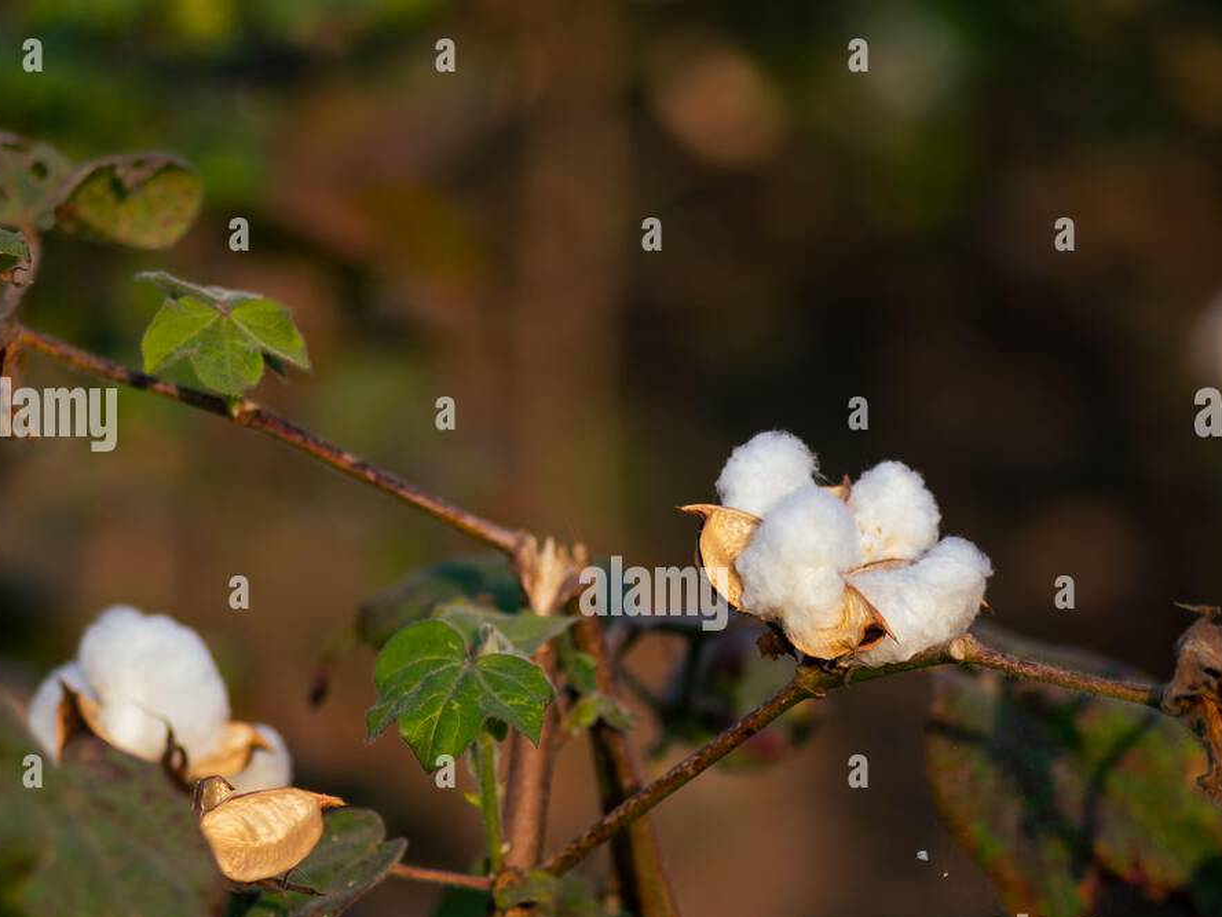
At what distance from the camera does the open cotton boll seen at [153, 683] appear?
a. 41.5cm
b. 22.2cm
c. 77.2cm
c
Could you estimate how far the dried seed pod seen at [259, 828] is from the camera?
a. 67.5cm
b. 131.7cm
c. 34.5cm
a
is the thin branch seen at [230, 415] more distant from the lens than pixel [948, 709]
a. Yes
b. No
b
